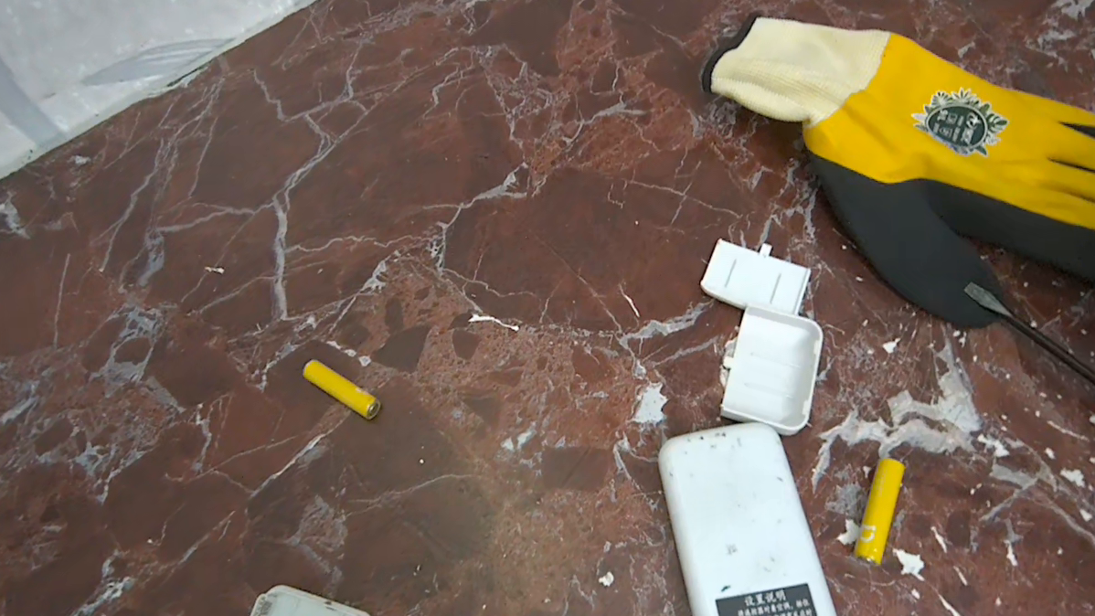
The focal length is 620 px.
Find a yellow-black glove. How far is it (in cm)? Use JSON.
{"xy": [946, 158], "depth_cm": 30.0}
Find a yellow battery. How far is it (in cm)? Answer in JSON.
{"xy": [319, 376], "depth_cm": 31.3}
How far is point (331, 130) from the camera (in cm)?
39.2
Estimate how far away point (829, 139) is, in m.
0.31
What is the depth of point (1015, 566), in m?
0.26
